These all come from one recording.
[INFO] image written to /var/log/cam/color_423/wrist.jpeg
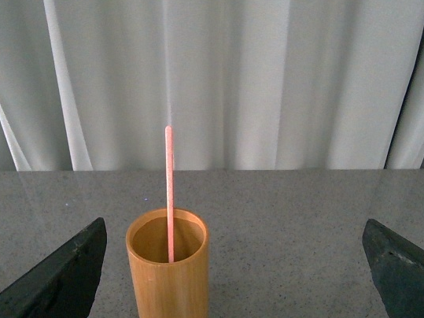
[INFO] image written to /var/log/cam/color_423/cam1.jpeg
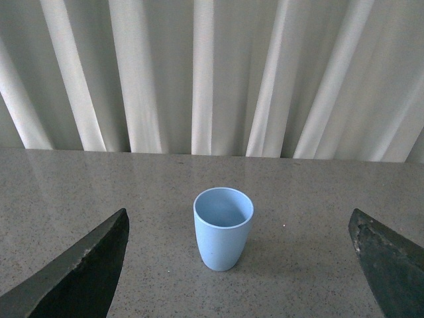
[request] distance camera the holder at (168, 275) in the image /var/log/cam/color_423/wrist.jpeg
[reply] 0.283 m
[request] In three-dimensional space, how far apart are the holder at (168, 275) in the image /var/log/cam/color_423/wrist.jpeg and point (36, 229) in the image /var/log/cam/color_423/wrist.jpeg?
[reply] 0.330 m
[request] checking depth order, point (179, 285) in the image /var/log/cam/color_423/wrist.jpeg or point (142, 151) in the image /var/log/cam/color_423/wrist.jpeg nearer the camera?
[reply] Point (179, 285) in the image /var/log/cam/color_423/wrist.jpeg
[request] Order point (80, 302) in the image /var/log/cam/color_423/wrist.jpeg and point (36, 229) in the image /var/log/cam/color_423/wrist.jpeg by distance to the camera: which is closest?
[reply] Point (80, 302) in the image /var/log/cam/color_423/wrist.jpeg
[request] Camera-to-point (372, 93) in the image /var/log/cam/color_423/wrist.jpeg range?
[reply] 0.588 m
